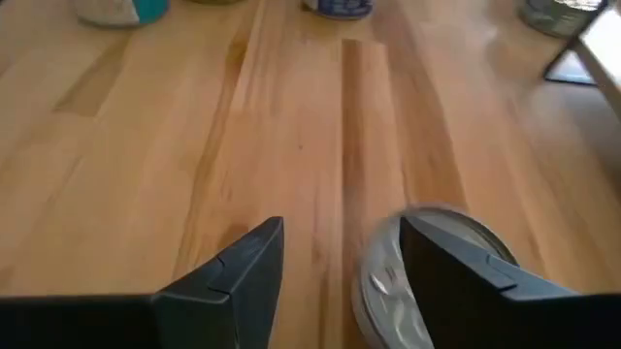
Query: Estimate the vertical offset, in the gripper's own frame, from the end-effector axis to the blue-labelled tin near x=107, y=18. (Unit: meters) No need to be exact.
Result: up by 0.09 meters
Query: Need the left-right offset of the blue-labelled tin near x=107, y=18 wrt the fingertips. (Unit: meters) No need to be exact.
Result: left by 0.20 meters
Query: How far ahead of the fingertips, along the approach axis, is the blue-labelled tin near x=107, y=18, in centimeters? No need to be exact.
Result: 21 centimeters
